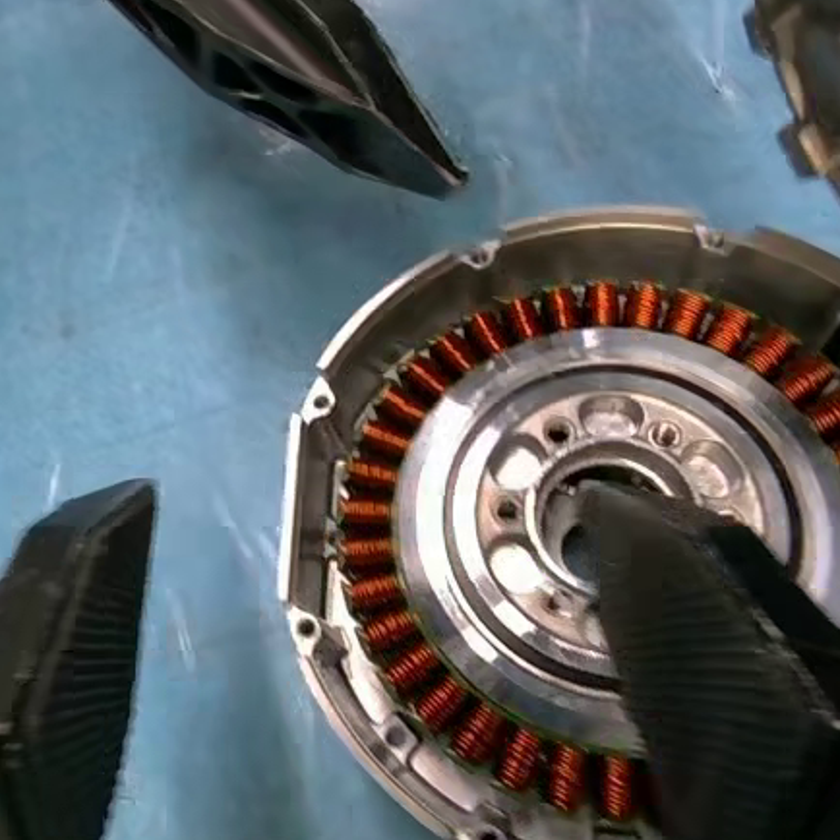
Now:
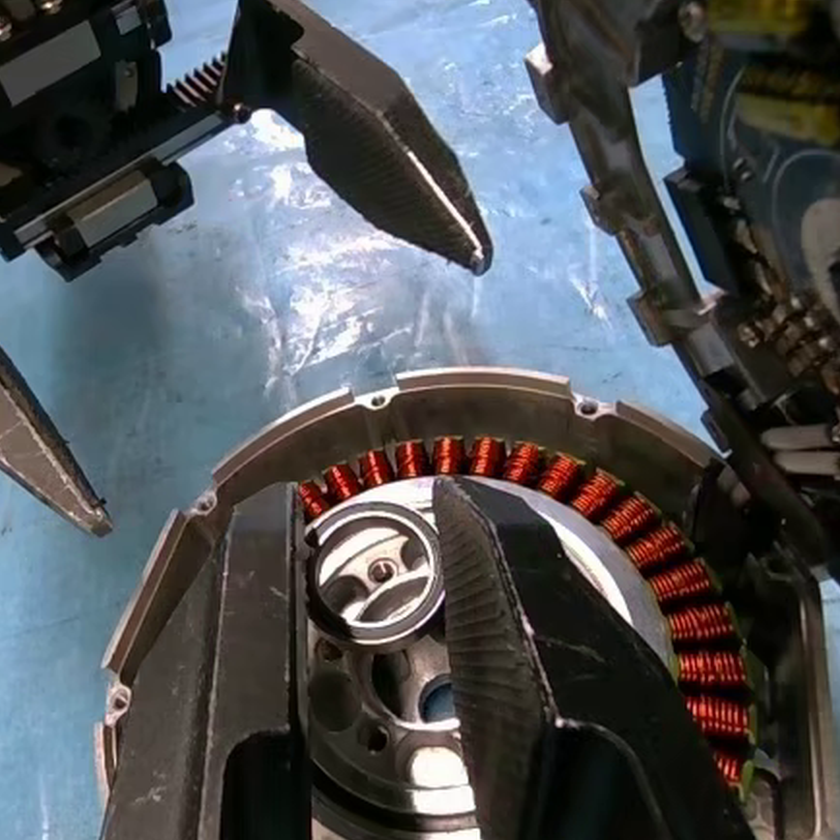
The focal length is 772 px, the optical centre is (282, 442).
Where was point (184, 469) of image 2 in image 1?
[266, 265]
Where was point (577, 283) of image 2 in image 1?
[702, 56]
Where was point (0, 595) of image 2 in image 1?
[80, 403]
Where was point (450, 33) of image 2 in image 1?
out of view
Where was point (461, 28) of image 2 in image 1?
out of view
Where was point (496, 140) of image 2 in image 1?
out of view
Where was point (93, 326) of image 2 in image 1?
[127, 86]
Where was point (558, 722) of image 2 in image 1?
on the gripper
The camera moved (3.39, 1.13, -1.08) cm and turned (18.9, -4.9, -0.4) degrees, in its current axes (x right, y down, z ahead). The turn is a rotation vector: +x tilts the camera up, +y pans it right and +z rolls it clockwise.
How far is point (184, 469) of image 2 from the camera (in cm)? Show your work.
Same point in image 1: (266, 265)
Lens distortion: small
With the camera's turn undone = (266, 265) rotated by (-18.9, 4.9, 0.4) degrees = (333, 523)
Shift in x = 333 - 184 = 149 px
Pixels from centre = 333 - 282 = 51 px
Depth = (focal length * move right - pixels from centre * move ahead) / shift = (772 * 3.39 - 51 * (-1.08)) / 149 = (2617.08 - (-55.08)) / 149 = 2672.16 / 149 = 17.9 cm
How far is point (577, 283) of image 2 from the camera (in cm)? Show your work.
Same point in image 1: (702, 56)
Lens distortion: too large to triangulate
Estimated depth ~ 18.3 cm
